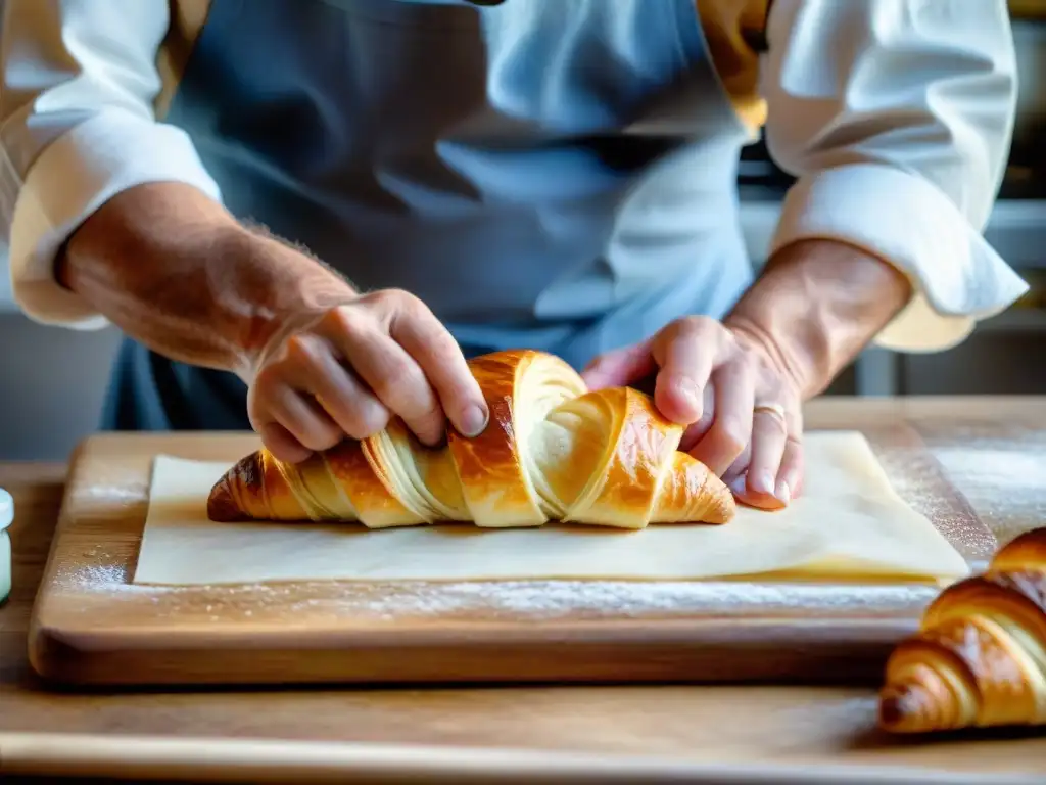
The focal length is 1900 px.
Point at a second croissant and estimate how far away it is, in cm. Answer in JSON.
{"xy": [500, 464], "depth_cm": 80.7}
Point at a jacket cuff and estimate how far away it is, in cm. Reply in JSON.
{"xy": [908, 247], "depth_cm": 93.8}
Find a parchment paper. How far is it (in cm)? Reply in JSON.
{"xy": [555, 551], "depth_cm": 79.7}
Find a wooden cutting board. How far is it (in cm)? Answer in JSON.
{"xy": [454, 634], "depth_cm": 72.1}
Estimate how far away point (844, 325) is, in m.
0.947
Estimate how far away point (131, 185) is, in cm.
90.8
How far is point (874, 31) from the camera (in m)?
0.953
